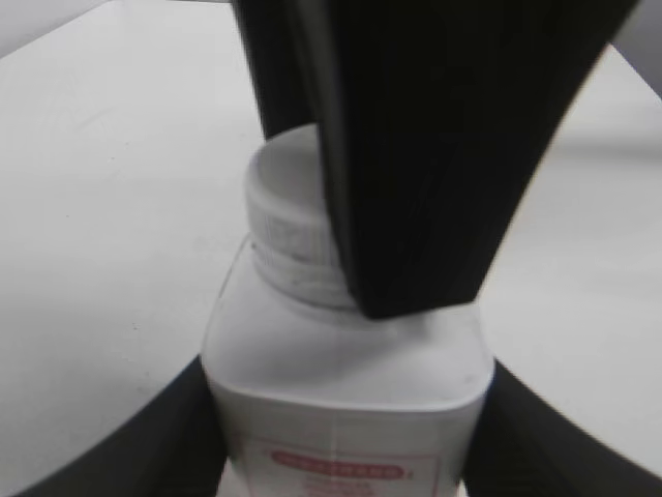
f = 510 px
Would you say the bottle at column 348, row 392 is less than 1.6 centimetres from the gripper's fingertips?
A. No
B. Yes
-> A. No
